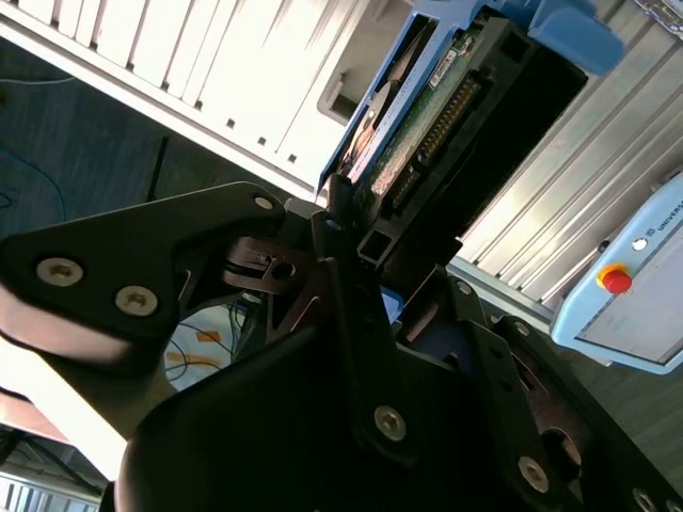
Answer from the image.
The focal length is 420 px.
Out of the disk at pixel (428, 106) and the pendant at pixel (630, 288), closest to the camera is the disk.
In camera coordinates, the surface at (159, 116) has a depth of 47.9cm.
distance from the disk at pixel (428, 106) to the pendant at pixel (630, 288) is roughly 54.4cm
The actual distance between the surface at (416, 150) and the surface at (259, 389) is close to 7.5cm.
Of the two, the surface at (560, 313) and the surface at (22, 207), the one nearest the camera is the surface at (560, 313).
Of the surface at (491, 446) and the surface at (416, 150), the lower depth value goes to the surface at (491, 446).
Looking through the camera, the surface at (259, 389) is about 7.0cm away.
